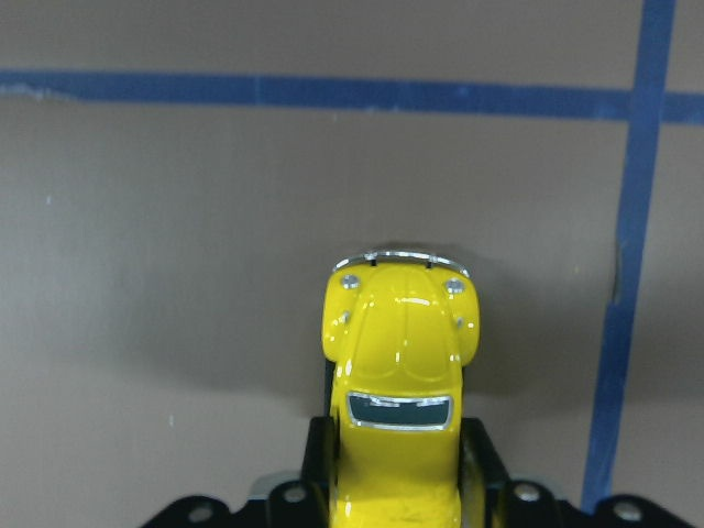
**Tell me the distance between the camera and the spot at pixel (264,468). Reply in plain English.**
Looks like 18.3 centimeters.

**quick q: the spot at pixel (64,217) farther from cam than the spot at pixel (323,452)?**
yep

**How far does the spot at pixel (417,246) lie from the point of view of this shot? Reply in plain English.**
16.9 centimeters.

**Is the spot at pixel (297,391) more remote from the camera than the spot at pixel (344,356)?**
yep

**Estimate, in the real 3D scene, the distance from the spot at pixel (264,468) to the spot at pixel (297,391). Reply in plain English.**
Looks like 3.2 centimeters.

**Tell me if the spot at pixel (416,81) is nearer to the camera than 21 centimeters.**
yep

